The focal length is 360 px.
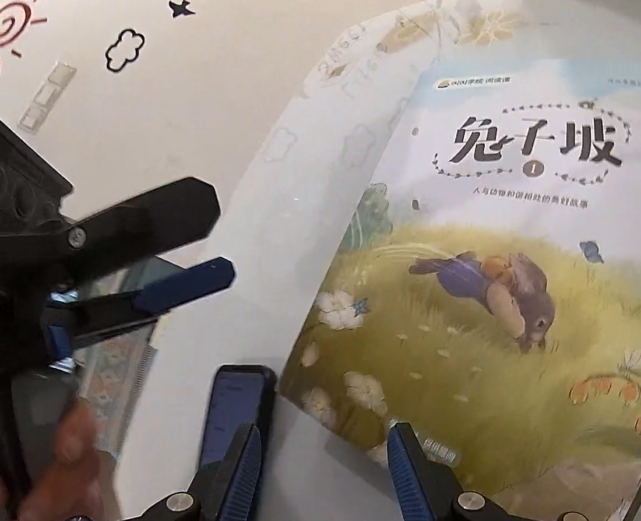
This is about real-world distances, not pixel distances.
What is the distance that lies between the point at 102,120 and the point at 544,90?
1238mm

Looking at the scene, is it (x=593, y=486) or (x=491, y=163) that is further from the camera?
(x=491, y=163)

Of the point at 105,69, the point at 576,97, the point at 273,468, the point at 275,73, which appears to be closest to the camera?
the point at 576,97

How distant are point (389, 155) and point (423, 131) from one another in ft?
0.07

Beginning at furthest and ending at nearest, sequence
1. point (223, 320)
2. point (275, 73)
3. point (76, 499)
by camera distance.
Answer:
point (275, 73) > point (223, 320) > point (76, 499)

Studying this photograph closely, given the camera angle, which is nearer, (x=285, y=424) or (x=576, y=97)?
(x=576, y=97)

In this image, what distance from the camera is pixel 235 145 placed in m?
1.26

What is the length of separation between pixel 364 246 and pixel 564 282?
0.295 ft

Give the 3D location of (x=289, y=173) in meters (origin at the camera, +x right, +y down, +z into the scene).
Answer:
(-0.030, -0.085, 0.344)

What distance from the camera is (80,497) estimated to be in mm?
98

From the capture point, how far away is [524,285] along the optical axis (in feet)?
0.34

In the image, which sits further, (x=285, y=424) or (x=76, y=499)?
(x=285, y=424)

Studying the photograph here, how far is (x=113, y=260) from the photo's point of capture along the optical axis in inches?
2.92

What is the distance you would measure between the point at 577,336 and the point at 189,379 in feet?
1.02

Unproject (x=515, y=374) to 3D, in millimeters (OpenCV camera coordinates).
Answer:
(58, 31, 91)

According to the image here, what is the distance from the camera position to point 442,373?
109mm

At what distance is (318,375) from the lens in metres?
0.15

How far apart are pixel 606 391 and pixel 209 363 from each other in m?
0.29

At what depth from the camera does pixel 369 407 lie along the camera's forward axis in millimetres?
122

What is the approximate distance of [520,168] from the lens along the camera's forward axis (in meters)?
0.13

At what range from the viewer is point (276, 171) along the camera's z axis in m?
0.37

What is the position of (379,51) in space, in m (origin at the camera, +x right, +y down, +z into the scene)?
(0.063, -0.240, 0.353)

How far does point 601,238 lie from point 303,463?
17.6 centimetres
